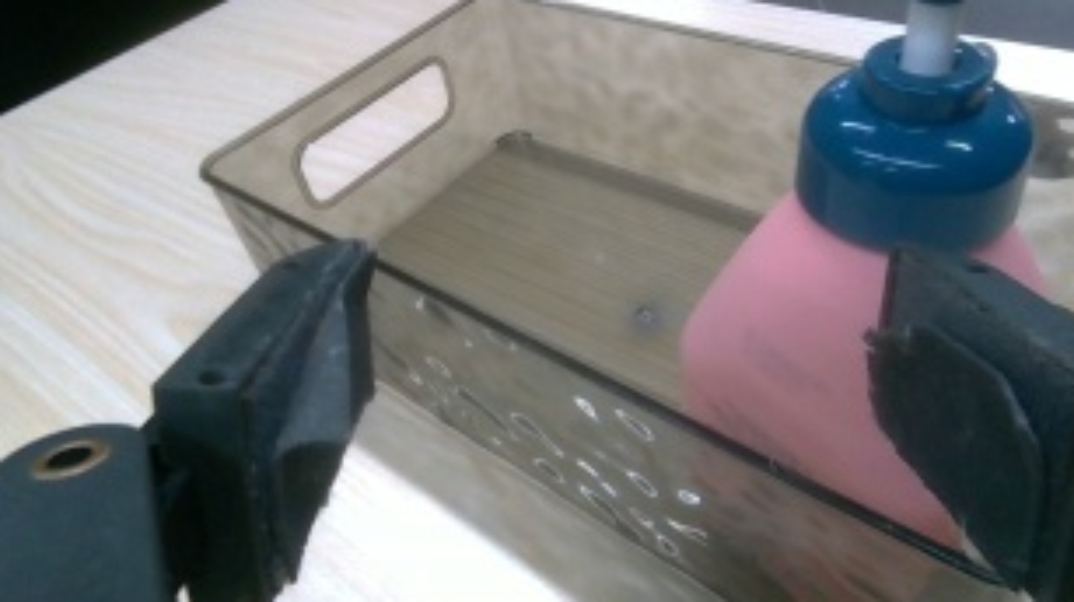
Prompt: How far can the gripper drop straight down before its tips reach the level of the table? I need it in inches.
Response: approx. 5.3 inches

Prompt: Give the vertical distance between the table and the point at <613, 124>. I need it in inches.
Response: approx. 0.9 inches

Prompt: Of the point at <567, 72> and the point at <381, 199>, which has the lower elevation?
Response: the point at <381, 199>

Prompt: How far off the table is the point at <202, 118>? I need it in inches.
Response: approx. 0.0 inches

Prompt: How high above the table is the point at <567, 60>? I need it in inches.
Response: approx. 2.0 inches

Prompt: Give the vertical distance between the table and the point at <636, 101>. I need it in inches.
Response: approx. 1.5 inches

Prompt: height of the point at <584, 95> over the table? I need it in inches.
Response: approx. 1.4 inches

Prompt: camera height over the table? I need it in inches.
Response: approx. 8.4 inches

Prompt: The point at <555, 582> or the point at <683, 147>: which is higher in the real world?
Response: the point at <683, 147>

